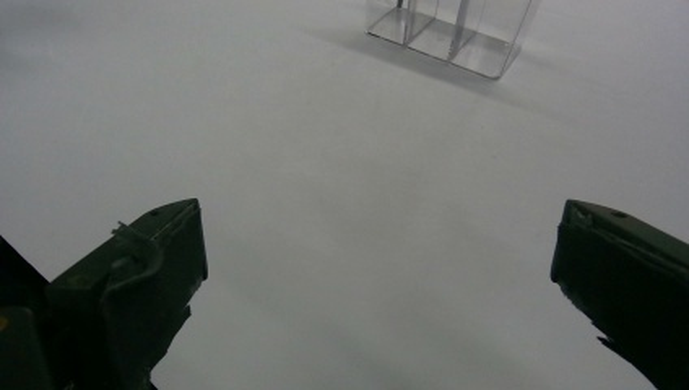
the point at <681, 161> → the point at <316, 333> length (cm) = 25.8
the point at <410, 299> or the point at <98, 329> in front = point at <98, 329>
line length the point at <91, 260> to the point at <98, 329> (cm) = 1.3
